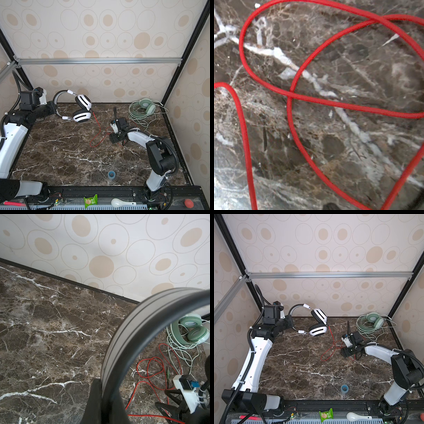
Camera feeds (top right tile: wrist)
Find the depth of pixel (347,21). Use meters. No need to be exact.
about 0.15 m
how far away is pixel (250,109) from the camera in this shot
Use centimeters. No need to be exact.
about 13 cm
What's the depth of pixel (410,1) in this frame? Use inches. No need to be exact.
about 6 in
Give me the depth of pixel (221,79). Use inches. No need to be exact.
about 5 in
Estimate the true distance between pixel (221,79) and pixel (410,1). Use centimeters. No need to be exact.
about 14 cm
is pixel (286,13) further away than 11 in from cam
nope
